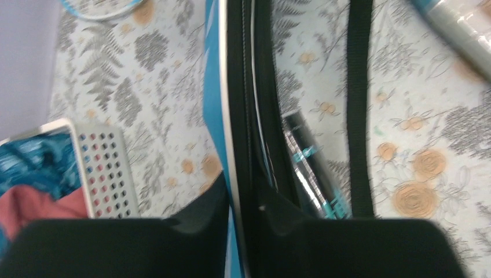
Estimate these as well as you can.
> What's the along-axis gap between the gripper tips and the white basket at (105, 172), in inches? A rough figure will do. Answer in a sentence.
In the gripper's forward direction, the gap from the tips to the white basket at (105, 172) measures 4 in.
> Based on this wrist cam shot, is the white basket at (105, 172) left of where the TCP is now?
yes
